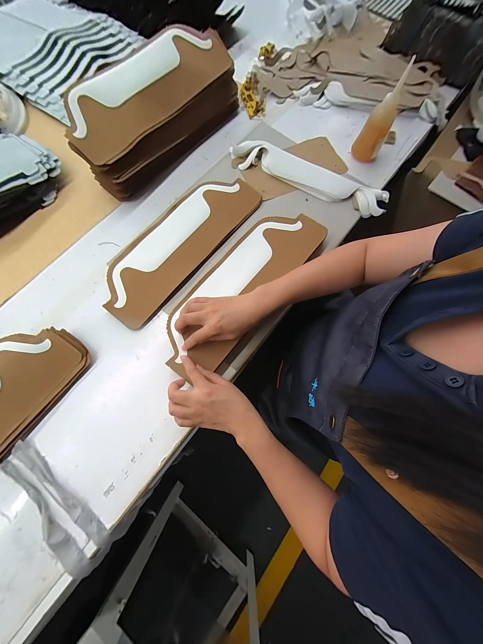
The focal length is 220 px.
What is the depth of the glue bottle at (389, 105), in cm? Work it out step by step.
Edges: (415, 55), (357, 161)
True span ~ 27.4 cm
Span in pixels = sqrt((415 - 357)**2 + (161 - 55)**2) = 121 px
Distance from the camera = focal length * true span / span in pixels = 220 * 27.4 / 121 = 49.8 cm
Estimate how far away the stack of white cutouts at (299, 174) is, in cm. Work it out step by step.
Edges: (229, 149), (385, 209)
True span ~ 40.4 cm
Span in pixels = sqrt((385 - 229)**2 + (209 - 149)**2) = 167 px
Distance from the camera = focal length * true span / span in pixels = 220 * 40.4 / 167 = 53.2 cm
